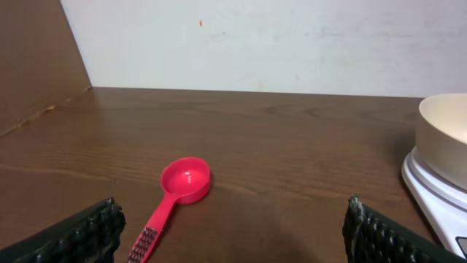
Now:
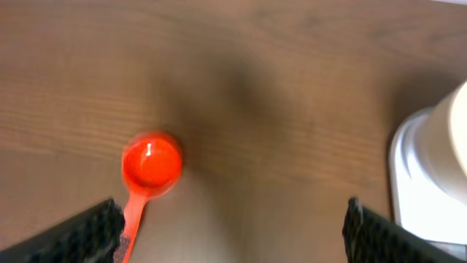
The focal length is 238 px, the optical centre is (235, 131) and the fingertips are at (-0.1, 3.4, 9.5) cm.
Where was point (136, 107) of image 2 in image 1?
[177, 153]
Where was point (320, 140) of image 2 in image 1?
[333, 171]
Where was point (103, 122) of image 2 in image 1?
[150, 161]
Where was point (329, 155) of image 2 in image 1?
[345, 181]
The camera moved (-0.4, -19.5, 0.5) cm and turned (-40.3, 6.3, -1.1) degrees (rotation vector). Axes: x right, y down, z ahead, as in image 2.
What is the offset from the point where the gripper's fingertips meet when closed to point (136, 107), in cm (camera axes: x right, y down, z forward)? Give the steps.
Match in image 1: (177, 153)
Lens distortion: small
Without the rotation = (177, 153) rotated by (40.3, -6.3, 1.1) degrees = (132, -41)
Disparity in y = -41 - 107 = -148 px
Pixels from centre = -41 - 131 = -172 px
Depth = (focal length * move down - pixels from centre * move ahead) / disparity = (238 * (-19.5) - (-172) * 0.5) / (-148) = (-4641 - (-86)) / (-148) = -4555 / (-148) = 30.8 cm
Right of the camera = (x - centre x) * depth / focal length = (136 - 235) * 30.8 / 238 = -12.8 cm
Down from the camera = (y - centre y) * depth / focal length = (107 - 131) * 30.8 / 238 = -3.1 cm
From the fingertips = (right, down, depth) - fingertips = (-12.8, -3.1, 30.8) - (-0.1, 3.4, 9.5) = (-12.7, -6.5, 21.3) cm
Between the fingers? no
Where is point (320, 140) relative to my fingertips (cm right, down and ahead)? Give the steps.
Match in image 1: (333, 171)
Lens distortion: small
Without the rotation = (333, 171) rotated by (40.3, -6.3, 1.1) degrees = (315, -7)
Disparity in y = -7 - 140 = -147 px
Pixels from centre = -7 - 131 = -138 px
Depth = (focal length * move down - pixels from centre * move ahead) / disparity = (238 * (-19.5) - (-138) * 0.5) / (-147) = (-4641 - (-69)) / (-147) = -4572 / (-147) = 31.1 cm
Right of the camera = (x - centre x) * depth / focal length = (320 - 235) * 31.1 / 238 = 11.1 cm
Down from the camera = (y - centre y) * depth / focal length = (140 - 131) * 31.1 / 238 = 1.2 cm
From the fingertips = (right, down, depth) - fingertips = (11.1, 1.2, 31.1) - (-0.1, 3.4, 9.5) = (11.2, -2.2, 21.6) cm
Between the fingers? no
